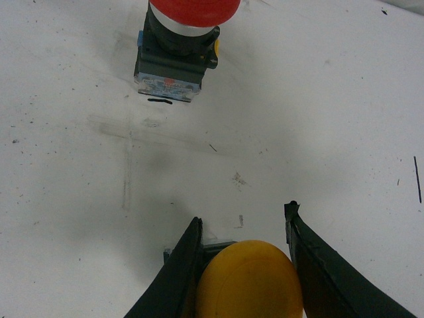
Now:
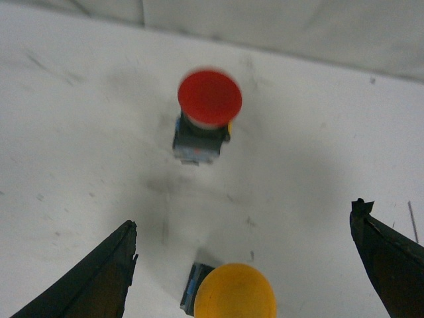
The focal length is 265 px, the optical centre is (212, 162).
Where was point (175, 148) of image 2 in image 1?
[138, 76]
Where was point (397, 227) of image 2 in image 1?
[402, 184]
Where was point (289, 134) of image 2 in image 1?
[287, 69]
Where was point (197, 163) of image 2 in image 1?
[169, 101]
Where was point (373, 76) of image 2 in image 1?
[384, 6]
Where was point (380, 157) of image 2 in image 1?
[388, 104]
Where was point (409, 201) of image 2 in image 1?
[414, 156]
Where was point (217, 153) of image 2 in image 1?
[198, 86]
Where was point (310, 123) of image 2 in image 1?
[312, 58]
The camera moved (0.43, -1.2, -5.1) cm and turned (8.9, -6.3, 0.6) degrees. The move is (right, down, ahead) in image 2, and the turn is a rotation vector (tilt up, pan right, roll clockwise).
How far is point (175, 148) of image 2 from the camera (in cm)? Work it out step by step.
Match in image 1: (138, 76)
Lens distortion: small
Without the rotation = (138, 76) rotated by (-8.9, 6.3, -0.6) degrees = (170, 122)
Parallax in y = 122 − 148 = -26 px
Pixels from centre = 122 − 162 = -40 px
Depth = (focal length × move down − pixels from centre × move ahead) ÷ parallax = (265 × (-1.2) − (-40) × (-5.1)) ÷ (-26) = (-318 − 204) ÷ (-26) = -522 ÷ (-26) = 20.1 cm
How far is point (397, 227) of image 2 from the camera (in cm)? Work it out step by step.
Match in image 1: (402, 184)
Lens distortion: small
Without the rotation = (402, 184) rotated by (-8.9, 6.3, -0.6) degrees = (457, 228)
Parallax in x = 457 − 397 = 60 px
Pixels from centre = 457 − 212 = 245 px
Depth = (focal length × move right − pixels from centre × move ahead) ÷ parallax = (265 × 0.43 − 245 × (-5.1)) ÷ 60 = (113.95 − (-1249.5)) ÷ 60 = 1363.45 ÷ 60 = 22.7 cm
